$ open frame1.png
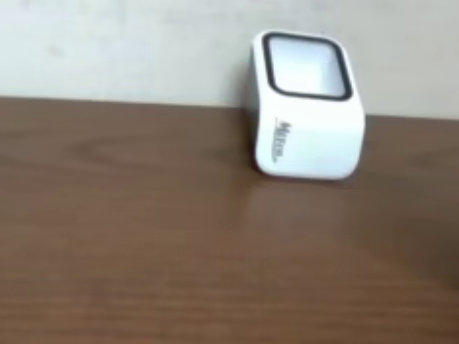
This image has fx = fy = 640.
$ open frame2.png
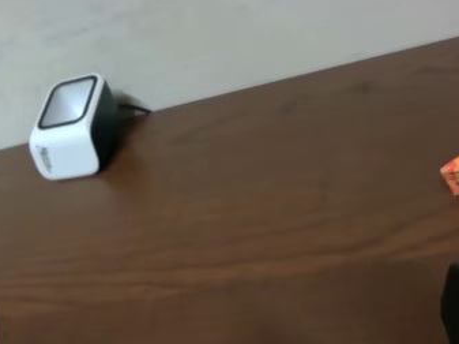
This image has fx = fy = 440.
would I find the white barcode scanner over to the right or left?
left
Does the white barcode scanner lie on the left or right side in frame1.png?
right
